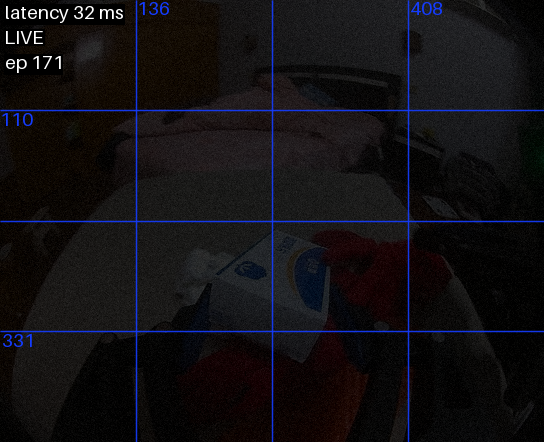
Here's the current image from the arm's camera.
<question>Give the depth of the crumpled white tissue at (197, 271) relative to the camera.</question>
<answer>~0.5 feet.</answer>
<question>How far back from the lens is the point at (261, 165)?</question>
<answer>~2.0 feet.</answer>
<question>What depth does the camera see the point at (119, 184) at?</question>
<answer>~3.9 feet.</answer>
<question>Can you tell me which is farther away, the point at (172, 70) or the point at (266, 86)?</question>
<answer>The point at (172, 70).</answer>
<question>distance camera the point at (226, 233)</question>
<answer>~0.8 feet.</answer>
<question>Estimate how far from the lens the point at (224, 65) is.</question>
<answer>~8.4 feet.</answer>
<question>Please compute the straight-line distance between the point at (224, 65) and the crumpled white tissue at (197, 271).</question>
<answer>~12.3 feet.</answer>
